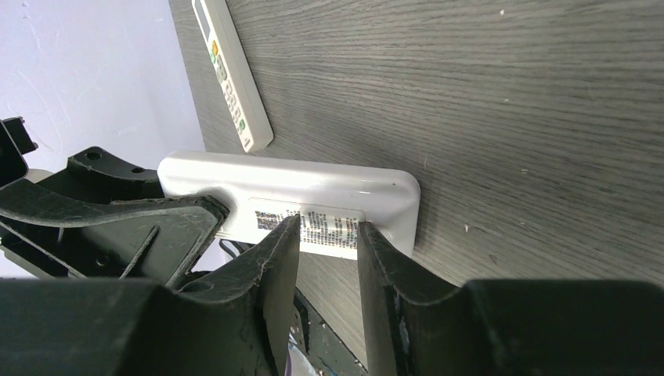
The spot at pixel (478, 344) and the spot at pixel (527, 42): how much farther off is the second one?
Around 63 millimeters deeper.
Give me the range from the camera to the spot at pixel (429, 227).
157 millimeters or so.
Compute the norm of the vector from the spot at pixel (535, 79) to the spot at pixel (527, 42).
Estimated: 11 millimeters.
what is distance between the spot at pixel (269, 73) and the spot at pixel (194, 199)
133 millimeters or so.
Which is further off, the spot at pixel (165, 72) or the spot at pixel (194, 199)?
The spot at pixel (165, 72), it's more distant.
